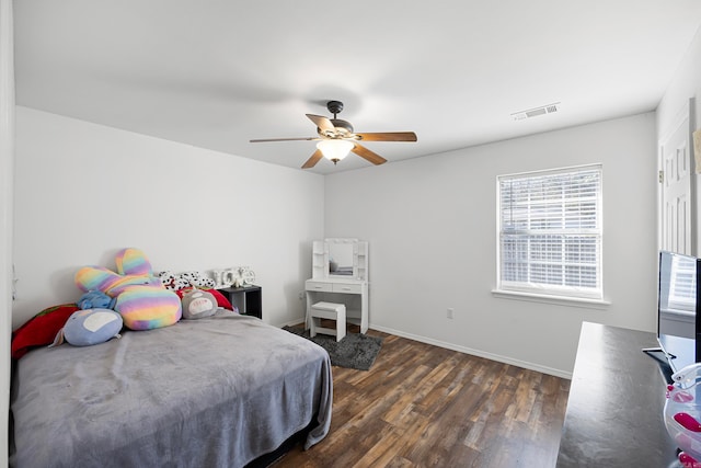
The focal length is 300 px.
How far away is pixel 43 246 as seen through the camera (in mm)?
2568

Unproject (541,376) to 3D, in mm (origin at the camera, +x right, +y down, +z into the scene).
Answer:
(1930, 1438, 3016)

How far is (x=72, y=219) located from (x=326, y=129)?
8.27 ft

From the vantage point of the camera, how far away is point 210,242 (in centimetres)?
371

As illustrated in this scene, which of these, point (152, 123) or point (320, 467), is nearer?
point (320, 467)

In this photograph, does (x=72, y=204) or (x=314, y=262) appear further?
(x=314, y=262)

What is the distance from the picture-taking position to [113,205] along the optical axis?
2.96m

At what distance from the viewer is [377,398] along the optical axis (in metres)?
2.64

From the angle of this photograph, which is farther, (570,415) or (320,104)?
(320,104)

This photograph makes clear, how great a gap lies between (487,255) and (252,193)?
315cm

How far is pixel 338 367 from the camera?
325 centimetres

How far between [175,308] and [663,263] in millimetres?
3469

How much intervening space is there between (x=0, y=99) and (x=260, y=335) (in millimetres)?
1972

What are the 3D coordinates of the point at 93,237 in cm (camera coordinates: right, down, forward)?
(-243, 3, 283)

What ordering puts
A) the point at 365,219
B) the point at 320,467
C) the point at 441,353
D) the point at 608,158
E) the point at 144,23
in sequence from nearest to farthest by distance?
1. the point at 144,23
2. the point at 320,467
3. the point at 608,158
4. the point at 441,353
5. the point at 365,219

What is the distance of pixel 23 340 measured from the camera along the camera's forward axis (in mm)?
2098

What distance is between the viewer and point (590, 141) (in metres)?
2.84

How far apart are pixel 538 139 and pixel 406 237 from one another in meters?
1.88

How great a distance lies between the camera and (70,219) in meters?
2.71

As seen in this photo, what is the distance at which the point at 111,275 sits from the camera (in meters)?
2.72

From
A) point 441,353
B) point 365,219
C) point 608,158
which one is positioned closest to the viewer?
point 608,158

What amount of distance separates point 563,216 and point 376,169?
2.42m

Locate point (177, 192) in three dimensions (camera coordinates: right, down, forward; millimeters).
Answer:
(-1981, -478, 3430)
